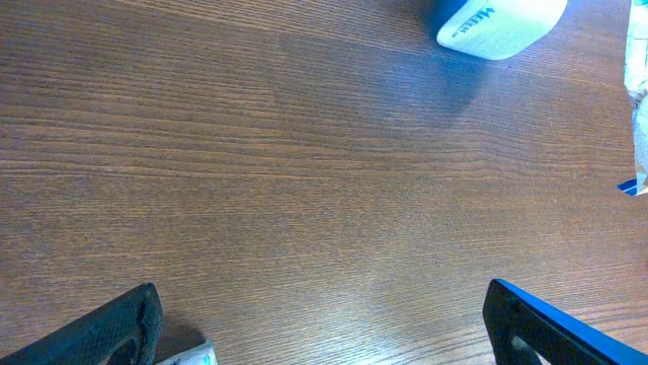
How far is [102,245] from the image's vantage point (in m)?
0.185

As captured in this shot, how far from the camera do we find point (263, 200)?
22.2 centimetres

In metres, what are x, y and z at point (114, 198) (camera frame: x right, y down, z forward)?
(-0.122, 0.009, 0.190)

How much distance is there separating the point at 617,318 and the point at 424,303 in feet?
0.843

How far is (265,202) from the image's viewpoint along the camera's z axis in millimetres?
222

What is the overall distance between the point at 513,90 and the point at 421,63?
0.365 ft

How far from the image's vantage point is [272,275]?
0.220m

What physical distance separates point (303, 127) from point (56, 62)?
0.149 m

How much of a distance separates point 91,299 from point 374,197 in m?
0.191

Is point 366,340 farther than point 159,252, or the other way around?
point 366,340

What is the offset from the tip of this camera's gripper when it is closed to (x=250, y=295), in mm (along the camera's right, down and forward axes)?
(-47, 39, 118)

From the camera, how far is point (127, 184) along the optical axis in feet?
0.632

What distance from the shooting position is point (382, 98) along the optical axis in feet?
0.866

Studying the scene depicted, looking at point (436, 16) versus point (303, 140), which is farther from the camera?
point (436, 16)

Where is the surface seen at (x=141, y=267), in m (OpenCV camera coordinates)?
(-0.108, 0.049, 0.192)

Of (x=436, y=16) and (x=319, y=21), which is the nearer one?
(x=319, y=21)

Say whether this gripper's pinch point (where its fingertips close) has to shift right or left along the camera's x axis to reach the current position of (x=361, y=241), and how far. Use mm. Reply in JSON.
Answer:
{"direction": "right", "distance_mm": 29}

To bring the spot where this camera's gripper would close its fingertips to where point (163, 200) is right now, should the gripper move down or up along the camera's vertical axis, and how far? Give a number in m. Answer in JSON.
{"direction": "up", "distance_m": 0.023}

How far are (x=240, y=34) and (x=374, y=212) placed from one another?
15.9cm

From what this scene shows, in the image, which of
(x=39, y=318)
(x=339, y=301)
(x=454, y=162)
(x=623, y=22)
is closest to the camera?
(x=39, y=318)

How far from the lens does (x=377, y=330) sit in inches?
9.63

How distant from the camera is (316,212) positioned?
235 mm

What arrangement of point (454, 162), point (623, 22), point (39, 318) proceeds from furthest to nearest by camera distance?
point (623, 22) > point (454, 162) > point (39, 318)

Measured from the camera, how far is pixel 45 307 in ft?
0.569

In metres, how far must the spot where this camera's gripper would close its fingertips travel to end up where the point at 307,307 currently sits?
0.142

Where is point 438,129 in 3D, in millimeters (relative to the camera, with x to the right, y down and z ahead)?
(98, -46, 283)

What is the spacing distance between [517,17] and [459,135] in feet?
0.325
